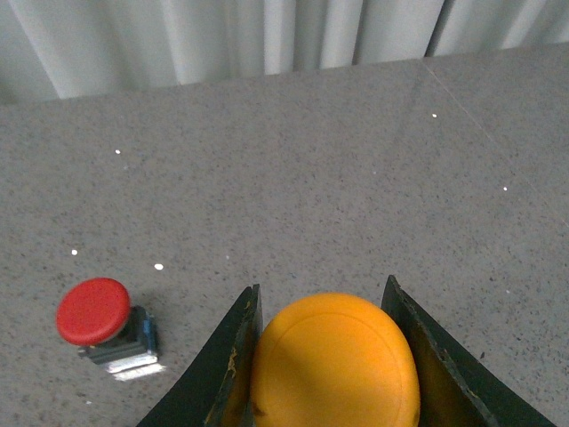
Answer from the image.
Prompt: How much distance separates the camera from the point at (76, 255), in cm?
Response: 28.7 cm

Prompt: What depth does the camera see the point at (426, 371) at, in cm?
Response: 7.1 cm

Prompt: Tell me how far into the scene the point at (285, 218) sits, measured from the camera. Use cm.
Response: 32.0 cm

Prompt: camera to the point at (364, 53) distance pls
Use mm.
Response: 505 mm

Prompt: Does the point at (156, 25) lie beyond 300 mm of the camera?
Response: yes

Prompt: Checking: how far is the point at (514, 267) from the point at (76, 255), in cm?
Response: 36.5 cm

